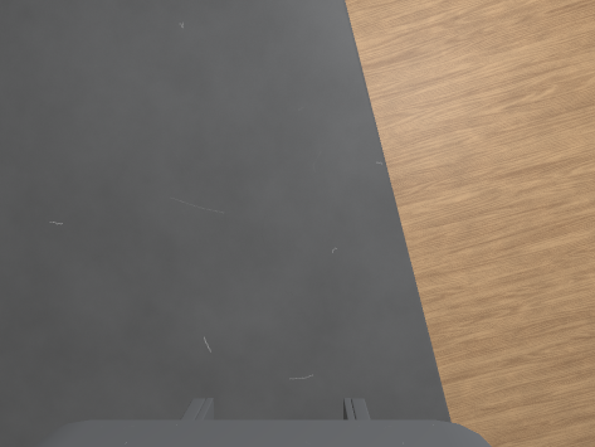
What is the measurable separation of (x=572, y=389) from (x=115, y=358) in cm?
136.9

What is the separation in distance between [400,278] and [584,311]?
119.7cm

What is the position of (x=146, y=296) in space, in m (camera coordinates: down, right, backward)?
(0.056, -0.116, -0.346)

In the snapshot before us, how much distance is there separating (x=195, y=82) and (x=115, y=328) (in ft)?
0.643

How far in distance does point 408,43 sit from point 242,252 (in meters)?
1.080

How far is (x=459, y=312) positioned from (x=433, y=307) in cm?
7.6

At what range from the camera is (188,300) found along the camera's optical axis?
0.345 meters

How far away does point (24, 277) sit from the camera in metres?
0.350

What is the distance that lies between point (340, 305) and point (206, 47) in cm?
21.1

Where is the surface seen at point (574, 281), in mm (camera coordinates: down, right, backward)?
(163, 775, -1256)

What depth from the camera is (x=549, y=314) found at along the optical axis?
1265 millimetres

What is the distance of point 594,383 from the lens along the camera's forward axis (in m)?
1.272

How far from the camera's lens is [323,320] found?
34.1cm

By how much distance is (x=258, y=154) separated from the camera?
335 millimetres

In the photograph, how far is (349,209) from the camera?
1.096 feet

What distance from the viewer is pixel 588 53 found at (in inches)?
47.83

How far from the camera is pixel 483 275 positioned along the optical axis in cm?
126.7

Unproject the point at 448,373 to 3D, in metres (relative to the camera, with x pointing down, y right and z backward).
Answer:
(0.436, 0.439, -1.291)
